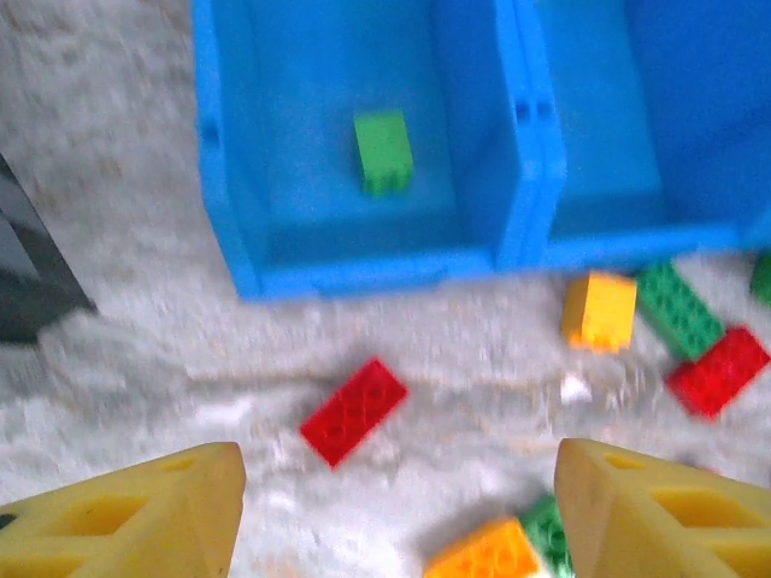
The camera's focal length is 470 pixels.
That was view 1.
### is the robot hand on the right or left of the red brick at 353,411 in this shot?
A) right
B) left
A) right

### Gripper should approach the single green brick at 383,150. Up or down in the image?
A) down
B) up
B) up

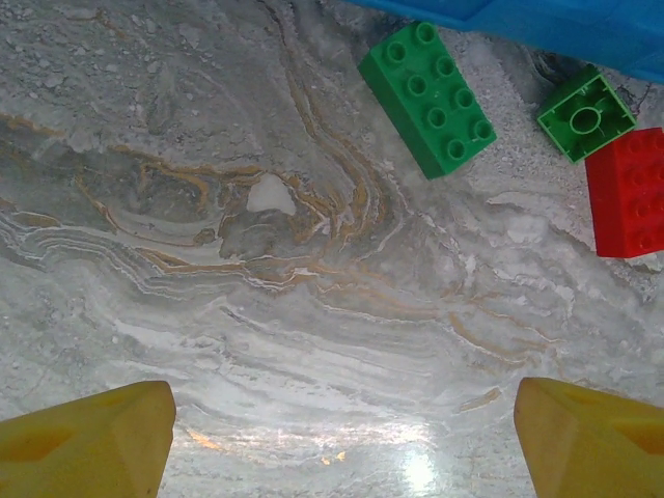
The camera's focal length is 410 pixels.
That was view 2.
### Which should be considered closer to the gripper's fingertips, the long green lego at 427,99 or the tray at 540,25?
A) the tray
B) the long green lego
B) the long green lego

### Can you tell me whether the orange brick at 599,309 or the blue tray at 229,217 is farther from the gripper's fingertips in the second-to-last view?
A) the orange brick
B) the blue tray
A) the orange brick

